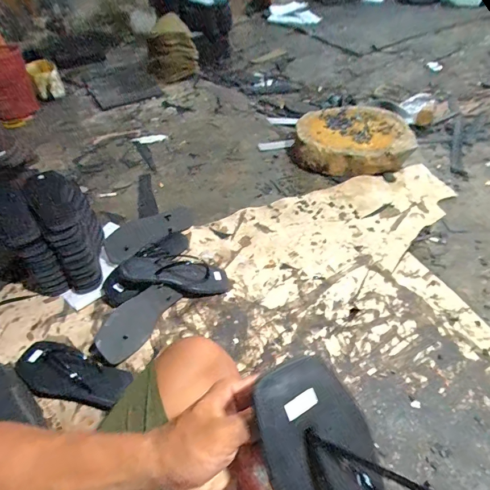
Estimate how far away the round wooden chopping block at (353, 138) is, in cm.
111.3
